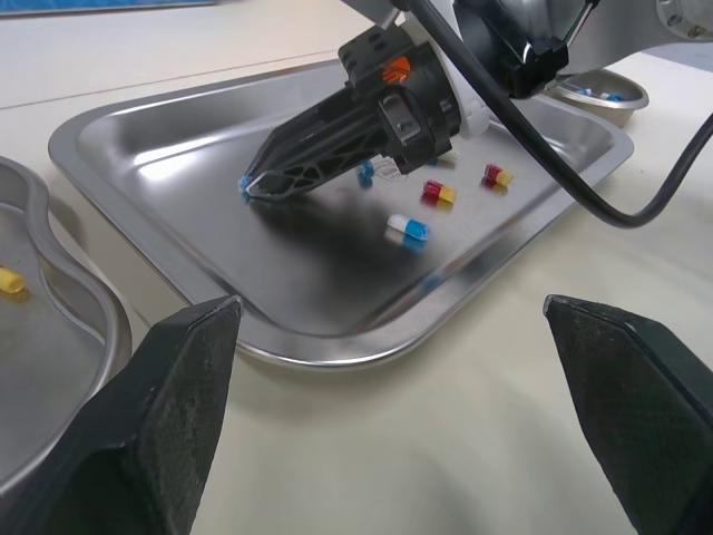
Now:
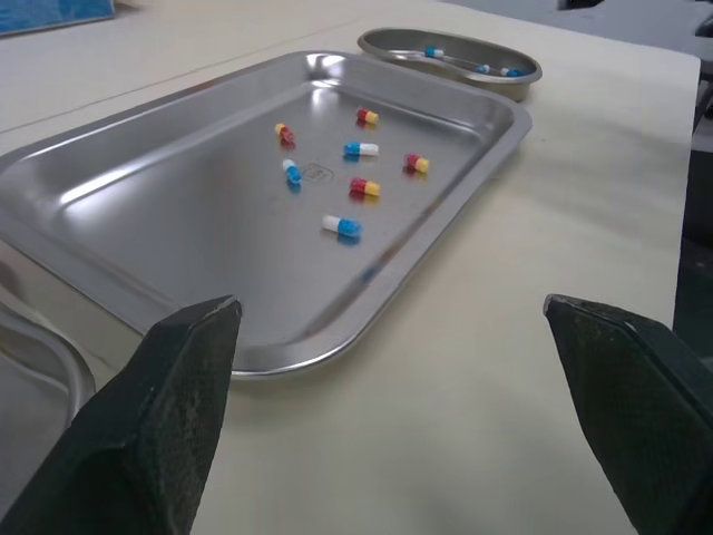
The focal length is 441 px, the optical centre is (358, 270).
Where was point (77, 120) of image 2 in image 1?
[166, 90]
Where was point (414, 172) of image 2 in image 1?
[494, 184]
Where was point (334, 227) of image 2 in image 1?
[402, 228]
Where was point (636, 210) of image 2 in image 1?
out of view
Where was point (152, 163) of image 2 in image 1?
[227, 138]
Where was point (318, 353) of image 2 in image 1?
[366, 353]
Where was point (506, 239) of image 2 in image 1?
[589, 269]
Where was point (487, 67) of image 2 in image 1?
[589, 90]
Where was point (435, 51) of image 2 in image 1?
hidden
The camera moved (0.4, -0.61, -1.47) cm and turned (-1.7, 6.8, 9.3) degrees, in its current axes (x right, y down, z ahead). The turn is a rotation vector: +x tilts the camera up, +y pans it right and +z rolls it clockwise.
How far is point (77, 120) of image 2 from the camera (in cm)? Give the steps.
Same point in image 1: (166, 90)
Lens distortion: small
With the camera's turn undone = (166, 90) rotated by (1.7, -6.8, -9.3) degrees = (67, 103)
Disparity in y = 103 − 120 = -17 px
Pixels from centre = 103 − 270 = -167 px
Depth = (focal length × move down − pixels from centre × move ahead) ÷ disparity = (441 × (-0.61) − (-167) × (-1.47)) ÷ (-17) = (-269.01 − 245.49) ÷ (-17) = -514.5 ÷ (-17) = 30.3 cm
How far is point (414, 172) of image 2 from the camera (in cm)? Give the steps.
Same point in image 1: (494, 184)
Lens distortion: small
With the camera's turn undone = (494, 184) rotated by (1.7, -6.8, -9.3) degrees = (423, 157)
Disparity in y = 157 − 172 = -15 px
Pixels from centre = 157 − 270 = -113 px
Depth = (focal length × move down − pixels from centre × move ahead) ÷ disparity = (441 × (-0.61) − (-113) × (-1.47)) ÷ (-15) = (-269.01 − 166.11) ÷ (-15) = -435.12 ÷ (-15) = 29.0 cm
